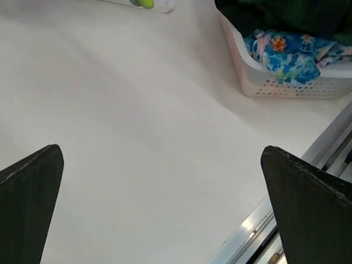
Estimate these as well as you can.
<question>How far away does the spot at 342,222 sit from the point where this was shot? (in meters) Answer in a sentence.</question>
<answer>The camera is separated from the spot at 342,222 by 0.087 meters.</answer>
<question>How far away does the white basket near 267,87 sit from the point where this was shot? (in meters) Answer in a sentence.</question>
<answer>The camera is separated from the white basket near 267,87 by 0.556 meters.</answer>
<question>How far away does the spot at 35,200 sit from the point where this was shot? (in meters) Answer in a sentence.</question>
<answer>The camera is separated from the spot at 35,200 by 0.120 meters.</answer>
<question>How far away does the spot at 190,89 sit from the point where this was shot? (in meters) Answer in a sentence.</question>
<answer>The camera is separated from the spot at 190,89 by 0.588 meters.</answer>
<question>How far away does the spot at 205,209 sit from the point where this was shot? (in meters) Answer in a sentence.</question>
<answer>The camera is separated from the spot at 205,209 by 0.462 meters.</answer>
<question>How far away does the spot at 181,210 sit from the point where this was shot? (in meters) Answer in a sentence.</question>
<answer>The camera is separated from the spot at 181,210 by 0.455 meters.</answer>
